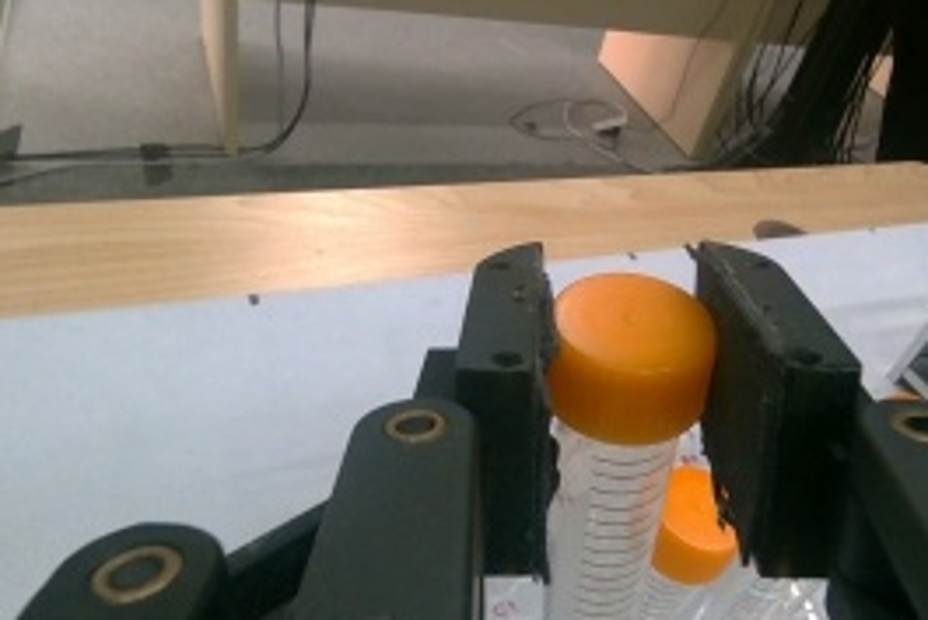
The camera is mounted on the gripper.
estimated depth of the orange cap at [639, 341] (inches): 3.8
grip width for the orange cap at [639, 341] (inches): 0.7
